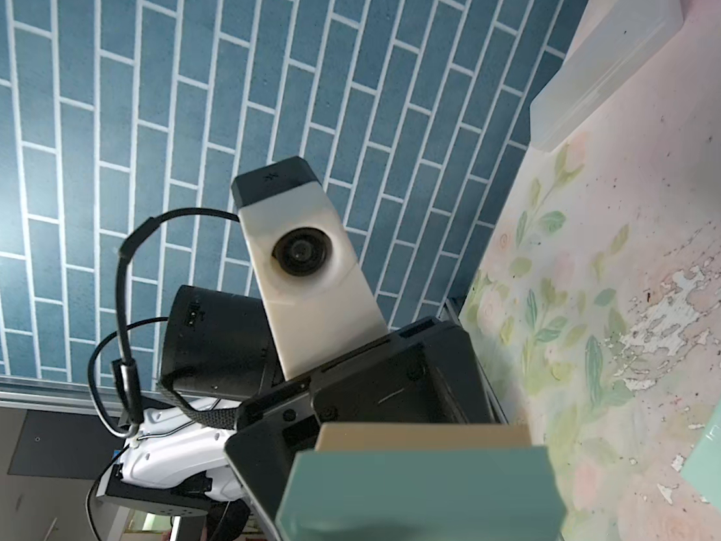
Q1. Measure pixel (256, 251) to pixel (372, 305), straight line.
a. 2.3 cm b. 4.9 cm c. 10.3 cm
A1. b

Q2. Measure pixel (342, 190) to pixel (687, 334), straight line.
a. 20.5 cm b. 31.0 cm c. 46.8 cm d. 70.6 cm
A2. c

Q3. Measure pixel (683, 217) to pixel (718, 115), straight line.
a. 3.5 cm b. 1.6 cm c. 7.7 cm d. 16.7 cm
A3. c

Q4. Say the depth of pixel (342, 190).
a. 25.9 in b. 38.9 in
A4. a

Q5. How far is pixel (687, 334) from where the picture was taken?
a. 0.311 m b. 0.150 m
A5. a

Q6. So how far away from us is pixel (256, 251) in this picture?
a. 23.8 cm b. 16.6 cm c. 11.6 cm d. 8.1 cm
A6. b

